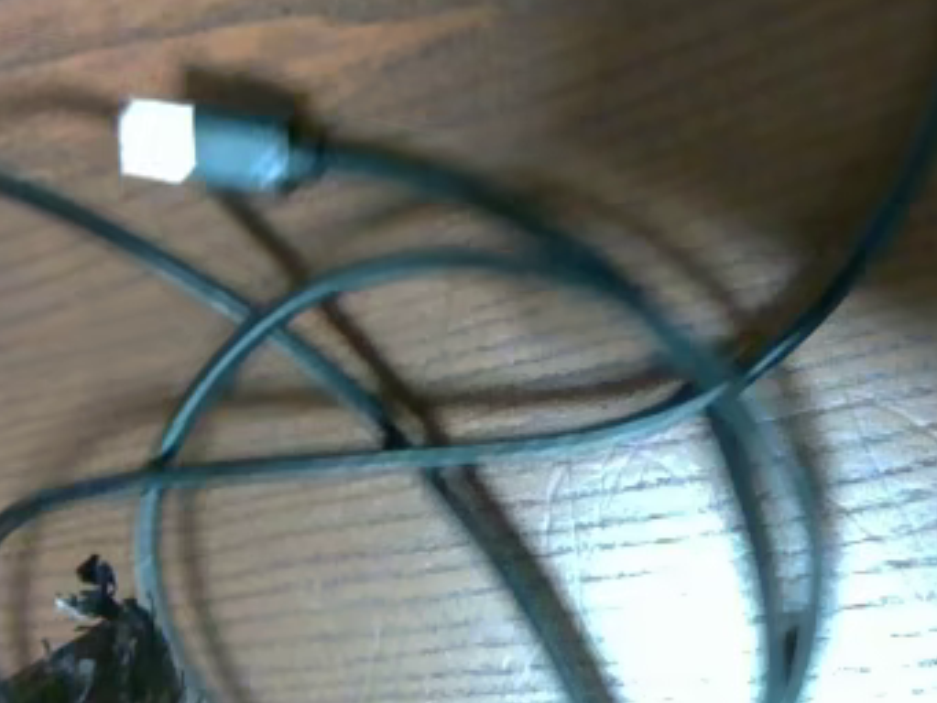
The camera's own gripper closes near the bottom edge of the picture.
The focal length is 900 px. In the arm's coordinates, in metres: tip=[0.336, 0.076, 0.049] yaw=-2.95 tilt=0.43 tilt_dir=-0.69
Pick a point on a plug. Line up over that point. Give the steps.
Plug: pixel (207, 141)
Going straight down, the gripper lands at: (693, 511)
Gap right in the image ≈ -0.086 m
Gap up in the image ≈ 0.064 m
Image right, in the arm's axes = (cos(yaw), sin(yaw)) = (cos(-2.95), sin(-2.95)) = (-0.982, -0.190)
Image up, in the arm's axes = (-sin(yaw), cos(yaw)) = (0.190, -0.982)
Move = gap right × image right + gap up × image up = -0.086 × (-0.982, -0.190) + 0.064 × (0.190, -0.982) = (0.097, -0.047) m
New position = tip + move = (0.336, 0.076) + (0.097, -0.047) = (0.433, 0.029) m
Length of the move = √(0.097² + (-0.047)²) = 0.108 m
Lined up to begin with (within 0.02 m)? 0.108 ≥ 0.02, so no
